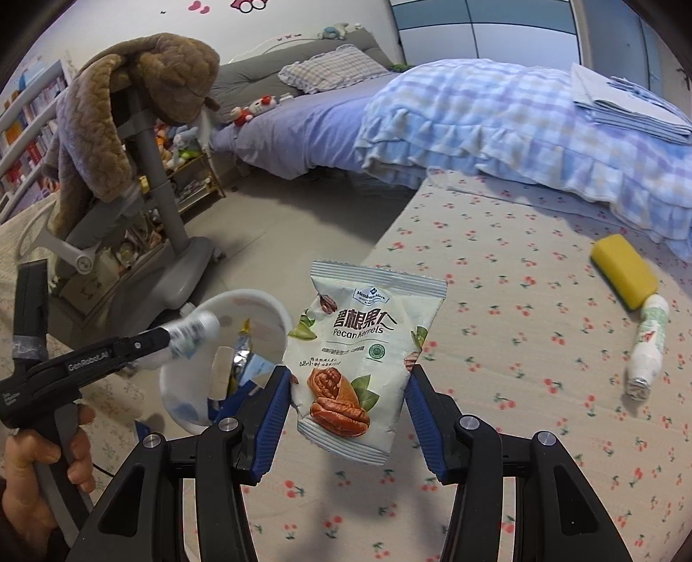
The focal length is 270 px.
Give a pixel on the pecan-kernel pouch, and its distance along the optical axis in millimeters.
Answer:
(363, 358), 111 millimeters

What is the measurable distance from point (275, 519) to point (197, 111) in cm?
94.5

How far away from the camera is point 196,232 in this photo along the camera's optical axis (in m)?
1.284

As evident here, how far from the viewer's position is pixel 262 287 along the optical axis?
81.1cm

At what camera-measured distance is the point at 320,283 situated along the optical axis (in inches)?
5.75

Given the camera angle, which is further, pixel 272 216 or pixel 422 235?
pixel 272 216

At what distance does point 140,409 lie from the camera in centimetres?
46.0

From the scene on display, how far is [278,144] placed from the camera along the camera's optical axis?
3.074 ft

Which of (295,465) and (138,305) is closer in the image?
(295,465)

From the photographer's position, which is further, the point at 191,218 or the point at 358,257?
the point at 191,218

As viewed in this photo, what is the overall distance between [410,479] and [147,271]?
1.234 m

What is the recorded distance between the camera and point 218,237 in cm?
115.4

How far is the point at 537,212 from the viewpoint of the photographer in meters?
0.291

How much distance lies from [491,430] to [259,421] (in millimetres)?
72

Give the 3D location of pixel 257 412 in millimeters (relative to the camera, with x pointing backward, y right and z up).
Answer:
(-79, -29, -43)

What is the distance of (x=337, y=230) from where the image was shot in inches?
36.00

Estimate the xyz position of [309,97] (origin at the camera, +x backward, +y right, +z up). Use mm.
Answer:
(-1085, -175, 881)

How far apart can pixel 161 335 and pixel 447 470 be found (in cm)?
23.4
